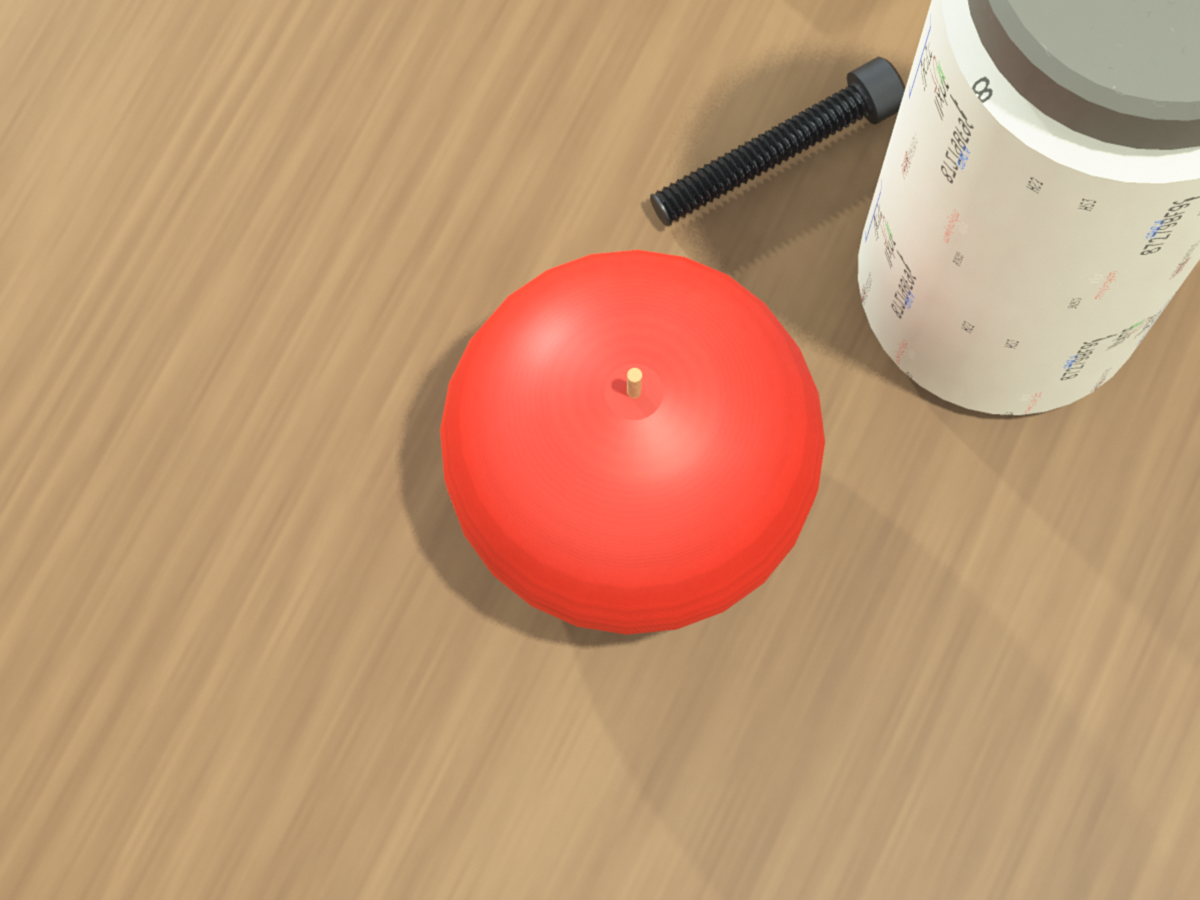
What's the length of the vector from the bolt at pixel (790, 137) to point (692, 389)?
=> approx. 95 mm
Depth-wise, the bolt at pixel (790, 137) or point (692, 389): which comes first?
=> point (692, 389)
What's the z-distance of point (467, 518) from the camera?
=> approx. 431 mm
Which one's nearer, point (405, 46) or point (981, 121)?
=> point (981, 121)
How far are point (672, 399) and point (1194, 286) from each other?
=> approx. 137 mm
